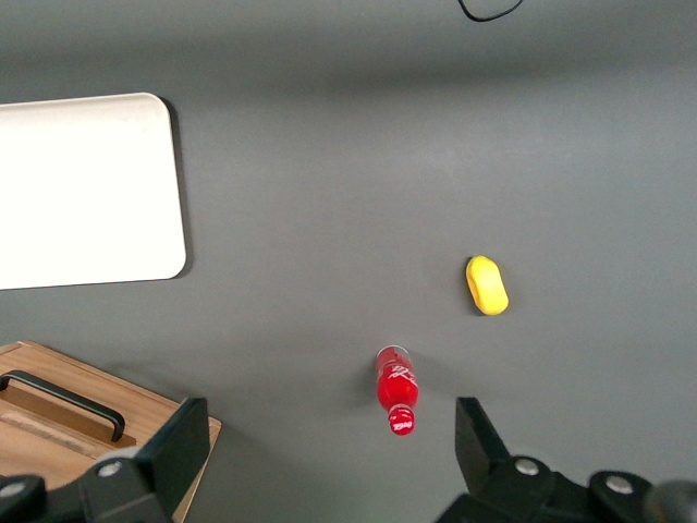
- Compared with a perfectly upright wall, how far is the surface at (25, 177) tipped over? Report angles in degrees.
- 90°
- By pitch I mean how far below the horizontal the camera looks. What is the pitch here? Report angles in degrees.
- 83°
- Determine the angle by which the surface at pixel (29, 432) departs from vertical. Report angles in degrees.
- 9°
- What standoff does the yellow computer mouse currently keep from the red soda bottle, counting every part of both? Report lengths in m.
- 0.118m
